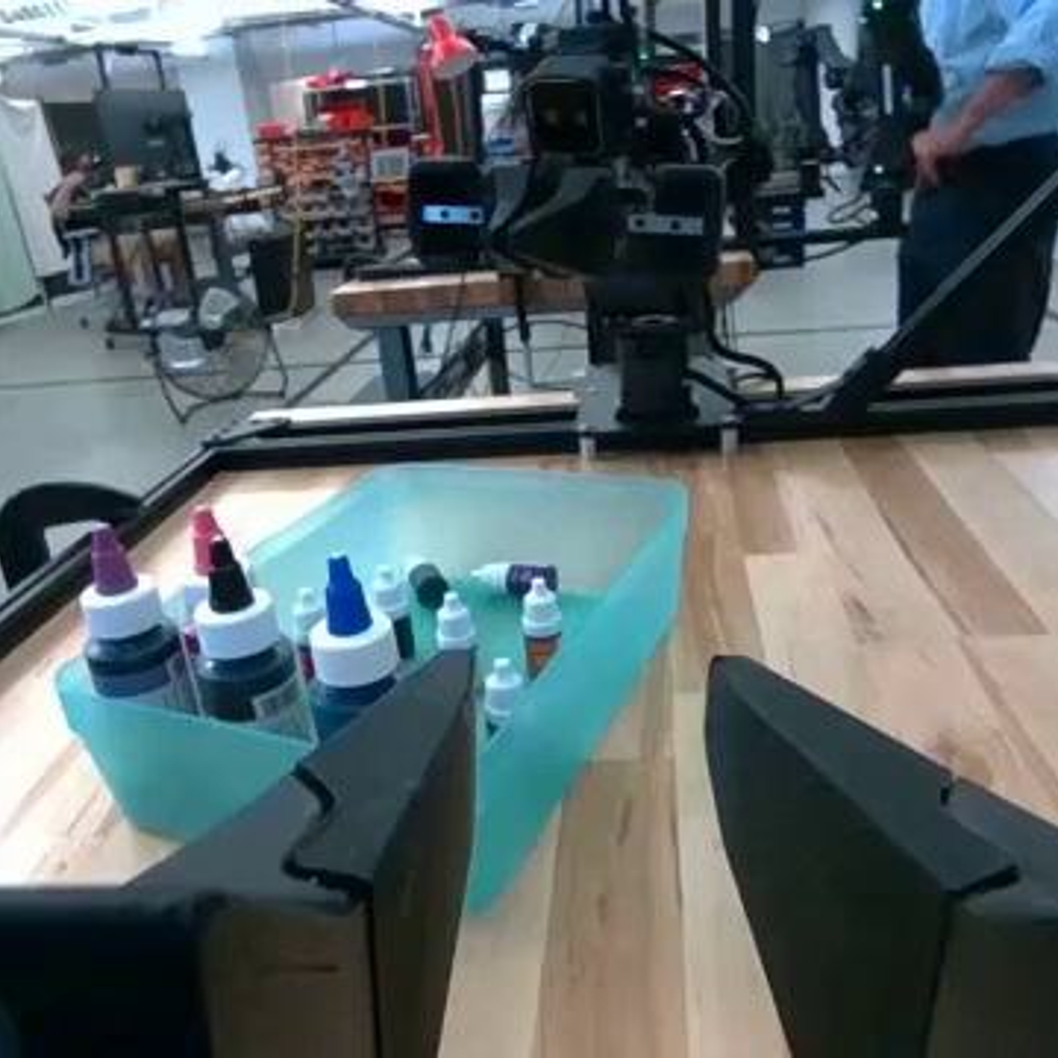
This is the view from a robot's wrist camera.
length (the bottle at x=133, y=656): 7 cm.
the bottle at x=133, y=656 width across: 3 cm.
